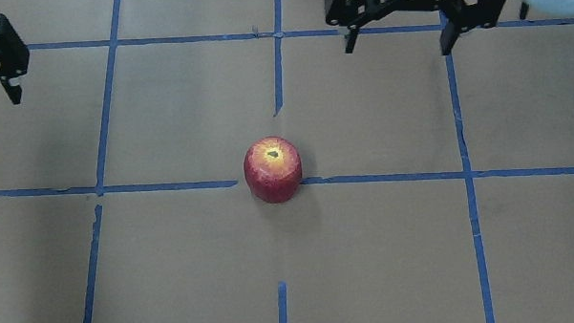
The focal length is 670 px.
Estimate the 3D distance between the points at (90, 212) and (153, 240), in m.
0.095
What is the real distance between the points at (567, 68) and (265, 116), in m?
0.429
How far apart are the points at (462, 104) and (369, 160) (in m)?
0.155
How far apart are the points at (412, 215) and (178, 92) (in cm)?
36.9
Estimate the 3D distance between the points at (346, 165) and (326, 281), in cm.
16.1
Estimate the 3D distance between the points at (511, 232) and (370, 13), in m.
0.402
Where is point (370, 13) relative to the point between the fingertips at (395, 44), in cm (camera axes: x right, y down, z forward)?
-3.5, -1.1, -6.7
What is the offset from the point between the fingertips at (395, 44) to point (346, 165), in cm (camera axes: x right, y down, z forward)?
-1.7, 10.6, 25.1
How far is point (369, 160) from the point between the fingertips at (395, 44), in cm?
27.4
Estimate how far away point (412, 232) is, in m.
0.843
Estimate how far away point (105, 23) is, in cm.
100.6
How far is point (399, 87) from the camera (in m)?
0.937
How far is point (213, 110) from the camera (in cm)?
93.9
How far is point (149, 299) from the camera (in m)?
0.830
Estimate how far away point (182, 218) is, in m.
0.869
